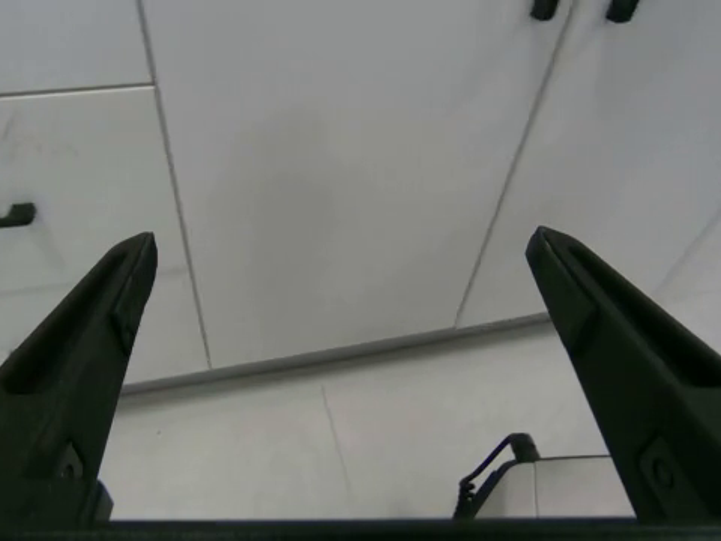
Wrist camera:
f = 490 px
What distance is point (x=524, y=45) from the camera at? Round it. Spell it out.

forty-eight centimetres

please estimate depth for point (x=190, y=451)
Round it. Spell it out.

sixty-nine centimetres

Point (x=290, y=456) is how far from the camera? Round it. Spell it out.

seventy-one centimetres

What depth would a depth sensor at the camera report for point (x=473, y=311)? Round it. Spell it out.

seventy-five centimetres

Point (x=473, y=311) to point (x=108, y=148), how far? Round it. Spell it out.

fifty-four centimetres

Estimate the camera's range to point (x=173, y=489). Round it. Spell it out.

sixty-five centimetres

